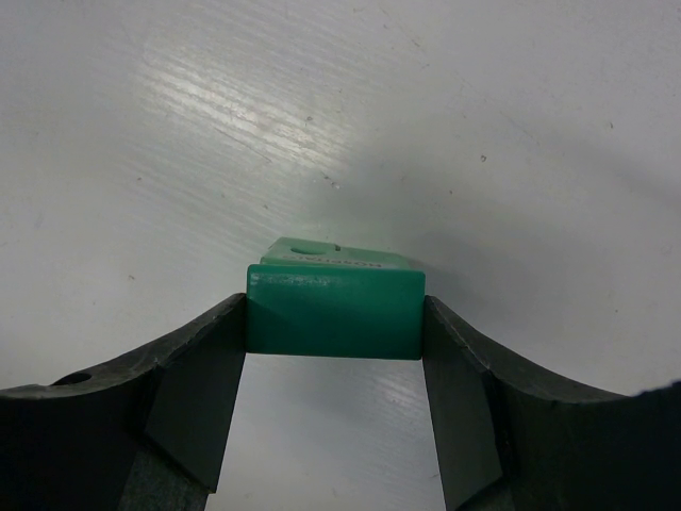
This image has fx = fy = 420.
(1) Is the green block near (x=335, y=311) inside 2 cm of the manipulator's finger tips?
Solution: Yep.
